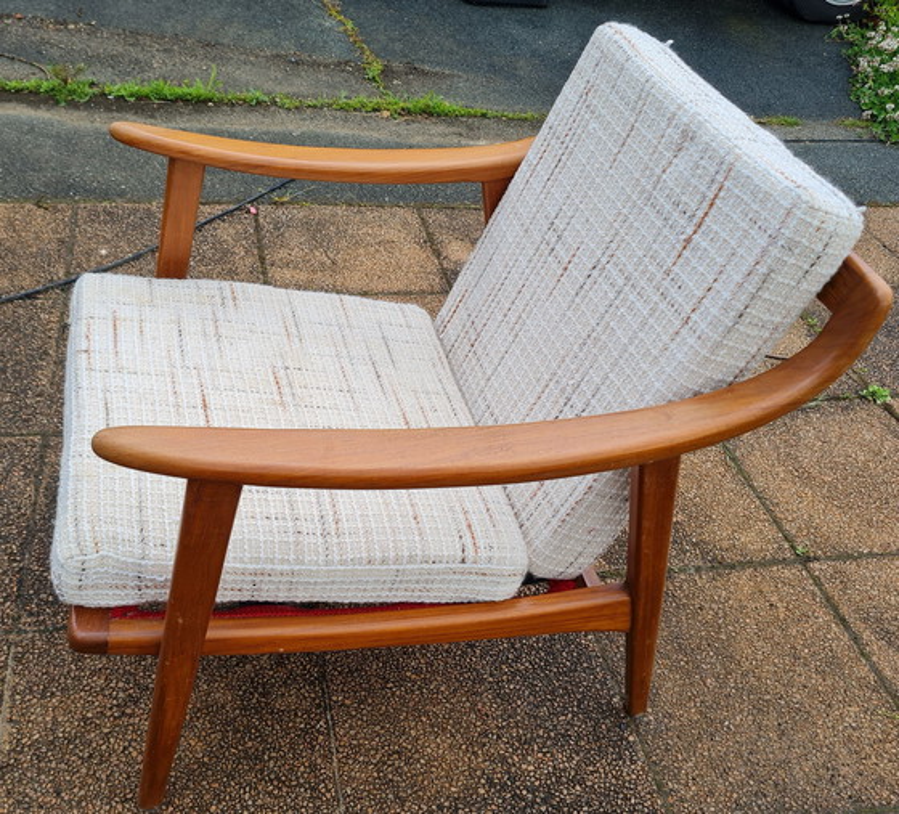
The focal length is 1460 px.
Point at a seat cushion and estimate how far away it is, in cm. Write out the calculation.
Location: (267, 387)
Endpoints: (68, 384), (517, 525)
Span in the image = sqrt((517 - 68)**2 + (525 - 384)**2) = 471 px
True span ~ 51.3 cm
Depth = focal length * true span / span in the image = 1460 * 51.3 / 471 = 159.0 cm
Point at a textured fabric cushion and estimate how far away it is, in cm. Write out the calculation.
Location: (634, 270)
Endpoints: (533, 569), (721, 97)
Span in the image = sqrt((721 - 533)**2 + (569 - 97)**2) = 508 px
True span ~ 55.5 cm
Depth = focal length * true span / span in the image = 1460 * 55.5 / 508 = 159.5 cm
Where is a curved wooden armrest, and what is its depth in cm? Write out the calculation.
Location: (511, 442)
Endpoints: (100, 455), (864, 345)
Span in the image = sqrt((864 - 100)**2 + (455 - 345)**2) = 772 px
True span ~ 73.9 cm
Depth = focal length * true span / span in the image = 1460 * 73.9 / 772 = 139.8 cm
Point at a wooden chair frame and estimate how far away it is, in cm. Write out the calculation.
Location: (423, 463)
Endpoints: (76, 610), (859, 354)
Span in the image = sqrt((859 - 76)**2 + (610 - 354)**2) = 824 px
True span ~ 82.4 cm
Depth = focal length * true span / span in the image = 1460 * 82.4 / 824 = 146.0 cm
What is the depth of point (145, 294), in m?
1.743
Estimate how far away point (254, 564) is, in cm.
146.8
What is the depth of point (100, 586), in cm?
143.6
